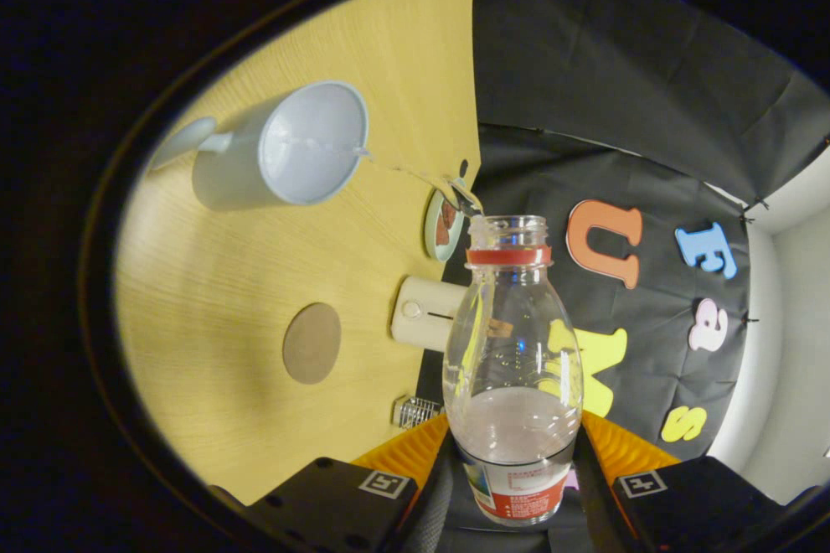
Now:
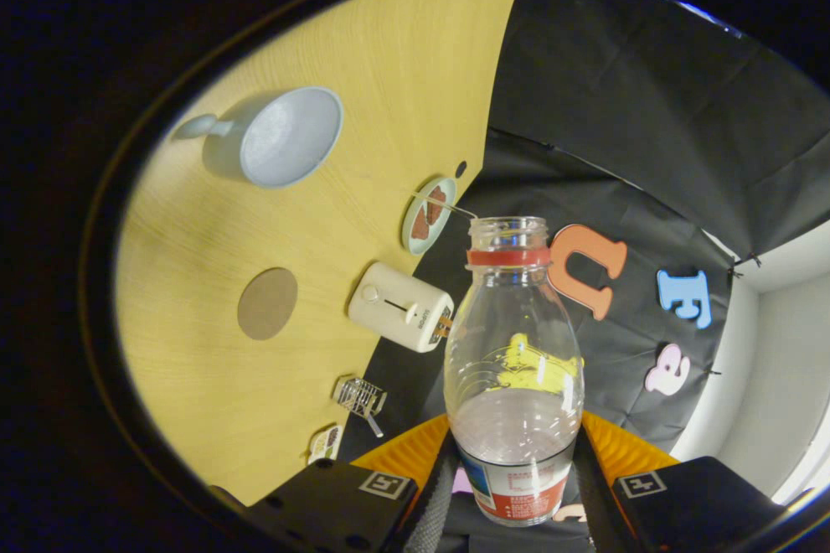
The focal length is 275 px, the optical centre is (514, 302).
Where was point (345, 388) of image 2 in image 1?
[403, 410]
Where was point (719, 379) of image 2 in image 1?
[758, 326]
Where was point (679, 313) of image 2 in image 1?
[705, 267]
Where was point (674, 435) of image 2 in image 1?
[727, 391]
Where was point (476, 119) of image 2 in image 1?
[464, 115]
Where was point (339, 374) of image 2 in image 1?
[395, 398]
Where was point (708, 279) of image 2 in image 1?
[724, 229]
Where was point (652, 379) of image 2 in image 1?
[695, 338]
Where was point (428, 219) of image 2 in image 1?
[445, 224]
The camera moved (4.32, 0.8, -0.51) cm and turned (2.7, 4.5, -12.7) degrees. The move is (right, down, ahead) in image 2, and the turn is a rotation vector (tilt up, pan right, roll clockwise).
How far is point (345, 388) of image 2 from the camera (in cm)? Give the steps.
Match in image 1: (403, 410)
Lens distortion: too large to triangulate
Estimated depth ≈ 44.7 cm
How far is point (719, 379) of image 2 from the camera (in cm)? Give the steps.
Match in image 1: (758, 326)
Lens distortion: too large to triangulate
Estimated depth ≈ 122.0 cm
